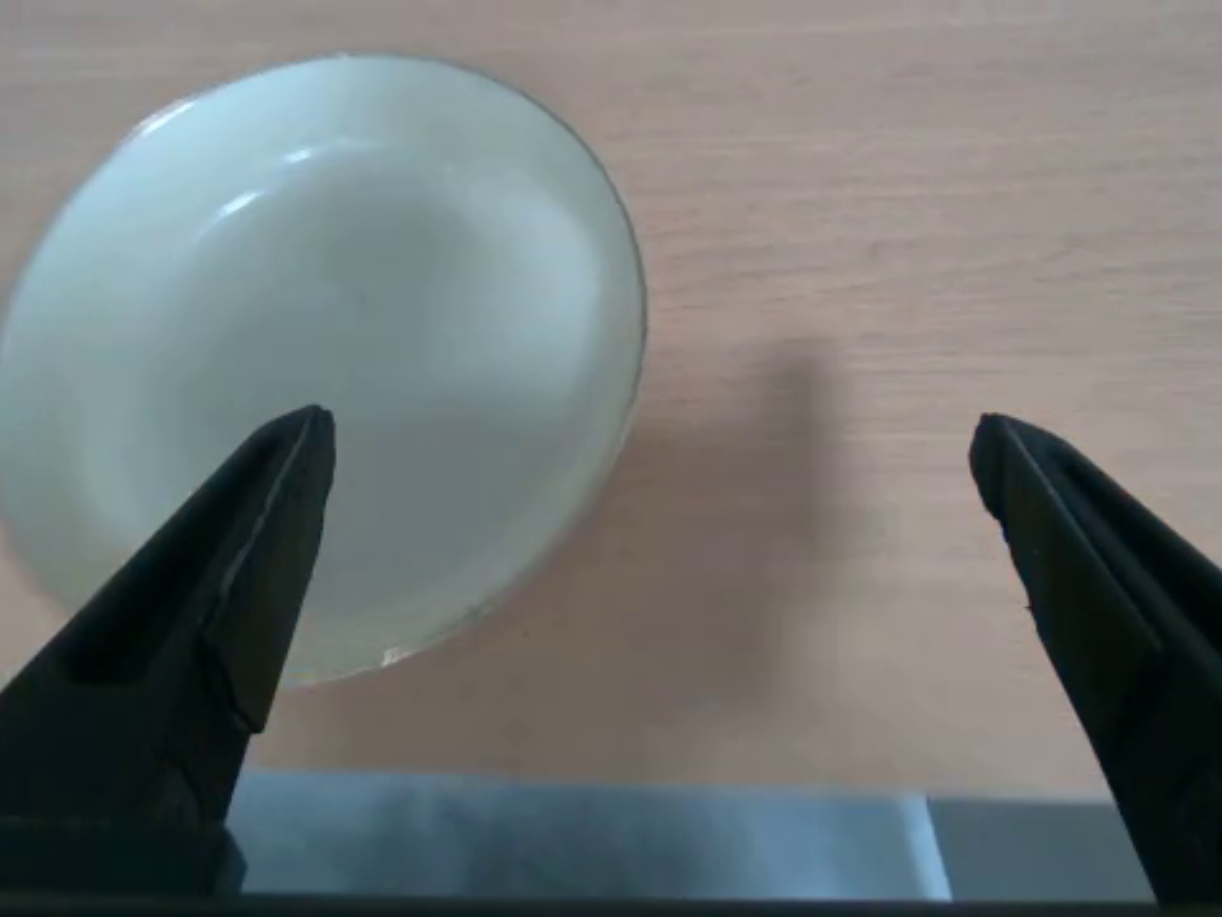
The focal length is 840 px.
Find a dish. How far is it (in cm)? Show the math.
Location: (319, 357)
Endpoints: (33, 254), (612, 463)
Size in the image = √((612 - 33)² + (463 - 254)²) = 616 px
True size ≈ 12.8 cm
Depth = focal length × true size / size in the image = 840 × 12.8 / 616 = 17.5 cm
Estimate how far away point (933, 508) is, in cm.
16.4
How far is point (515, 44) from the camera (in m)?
0.218
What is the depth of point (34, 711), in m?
0.068
